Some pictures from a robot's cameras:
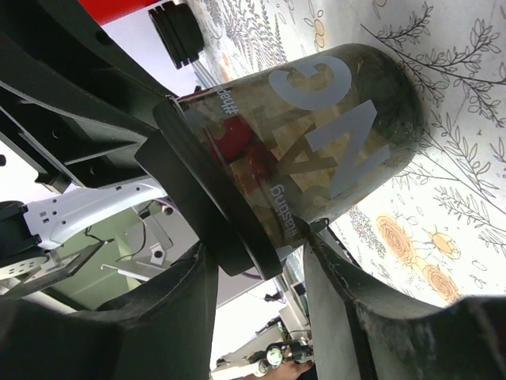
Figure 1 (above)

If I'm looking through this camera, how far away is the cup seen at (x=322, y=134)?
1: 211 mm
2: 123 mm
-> 2
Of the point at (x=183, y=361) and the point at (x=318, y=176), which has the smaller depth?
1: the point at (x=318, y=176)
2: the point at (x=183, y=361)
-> 2
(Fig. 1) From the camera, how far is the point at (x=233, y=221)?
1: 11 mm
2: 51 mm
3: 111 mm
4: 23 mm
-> 3
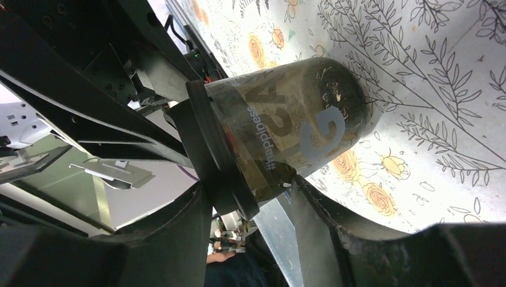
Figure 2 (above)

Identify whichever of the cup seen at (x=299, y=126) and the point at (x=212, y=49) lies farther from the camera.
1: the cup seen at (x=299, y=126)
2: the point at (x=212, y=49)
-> 2
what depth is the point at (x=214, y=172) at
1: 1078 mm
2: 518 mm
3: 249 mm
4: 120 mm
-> 4
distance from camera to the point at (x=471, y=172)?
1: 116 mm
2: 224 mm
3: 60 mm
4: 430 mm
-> 1
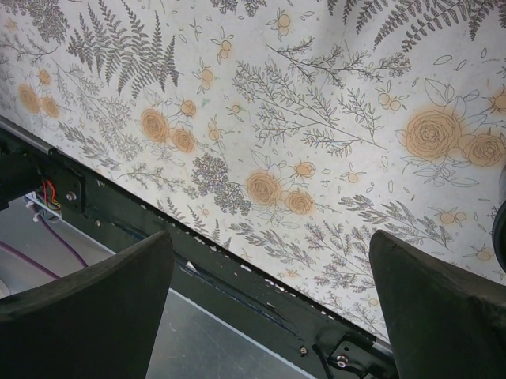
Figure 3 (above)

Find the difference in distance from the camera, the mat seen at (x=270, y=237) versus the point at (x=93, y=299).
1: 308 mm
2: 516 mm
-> 1
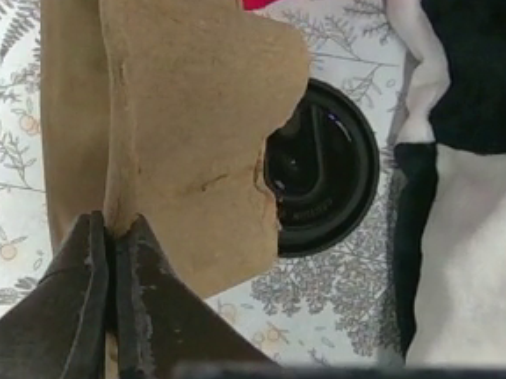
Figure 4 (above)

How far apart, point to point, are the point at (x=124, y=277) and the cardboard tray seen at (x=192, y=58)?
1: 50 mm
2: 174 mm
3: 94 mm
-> 1
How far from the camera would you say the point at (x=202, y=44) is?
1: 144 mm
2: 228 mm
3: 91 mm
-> 1
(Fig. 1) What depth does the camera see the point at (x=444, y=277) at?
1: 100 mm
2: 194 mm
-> 2
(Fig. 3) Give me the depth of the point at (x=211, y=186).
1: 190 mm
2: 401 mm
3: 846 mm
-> 2
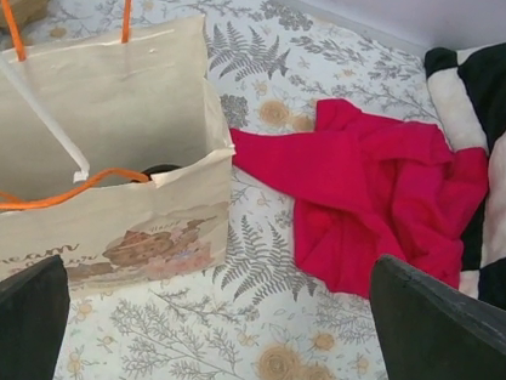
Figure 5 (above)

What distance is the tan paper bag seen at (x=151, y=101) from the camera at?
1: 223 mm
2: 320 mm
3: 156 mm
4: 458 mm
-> 4
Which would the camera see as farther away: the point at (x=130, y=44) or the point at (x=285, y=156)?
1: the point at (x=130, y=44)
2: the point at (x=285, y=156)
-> 2
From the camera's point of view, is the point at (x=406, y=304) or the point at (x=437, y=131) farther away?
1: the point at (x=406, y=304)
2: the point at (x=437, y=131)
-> 2
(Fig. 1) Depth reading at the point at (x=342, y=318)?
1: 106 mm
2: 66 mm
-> 2
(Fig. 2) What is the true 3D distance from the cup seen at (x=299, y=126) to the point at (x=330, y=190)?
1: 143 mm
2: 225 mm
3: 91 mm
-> 1
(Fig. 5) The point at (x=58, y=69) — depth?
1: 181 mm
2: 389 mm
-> 2
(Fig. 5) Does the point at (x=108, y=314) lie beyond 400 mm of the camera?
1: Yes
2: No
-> 1
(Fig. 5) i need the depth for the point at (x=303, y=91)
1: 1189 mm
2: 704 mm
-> 2
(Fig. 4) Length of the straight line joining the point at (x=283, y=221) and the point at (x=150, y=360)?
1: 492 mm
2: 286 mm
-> 2
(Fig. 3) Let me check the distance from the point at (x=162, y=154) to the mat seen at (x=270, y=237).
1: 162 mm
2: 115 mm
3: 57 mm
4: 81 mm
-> 1
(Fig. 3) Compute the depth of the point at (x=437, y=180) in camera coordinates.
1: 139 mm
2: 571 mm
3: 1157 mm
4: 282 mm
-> 4
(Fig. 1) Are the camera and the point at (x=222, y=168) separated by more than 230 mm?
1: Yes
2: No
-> 2
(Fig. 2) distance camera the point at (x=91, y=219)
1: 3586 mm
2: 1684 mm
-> 1
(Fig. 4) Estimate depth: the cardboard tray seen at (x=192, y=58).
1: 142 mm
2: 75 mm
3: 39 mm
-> 1
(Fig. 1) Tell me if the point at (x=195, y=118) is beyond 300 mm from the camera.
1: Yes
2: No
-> 2
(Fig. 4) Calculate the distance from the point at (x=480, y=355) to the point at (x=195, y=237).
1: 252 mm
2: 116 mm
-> 1
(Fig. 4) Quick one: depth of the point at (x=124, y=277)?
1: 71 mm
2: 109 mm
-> 2
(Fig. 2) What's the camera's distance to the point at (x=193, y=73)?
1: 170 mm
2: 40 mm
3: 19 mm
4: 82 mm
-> 1
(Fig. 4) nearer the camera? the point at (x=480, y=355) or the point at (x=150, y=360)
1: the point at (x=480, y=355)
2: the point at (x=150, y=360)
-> 2
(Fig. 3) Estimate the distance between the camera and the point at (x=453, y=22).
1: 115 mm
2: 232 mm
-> 2
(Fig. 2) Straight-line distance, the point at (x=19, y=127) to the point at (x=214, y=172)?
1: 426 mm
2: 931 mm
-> 1
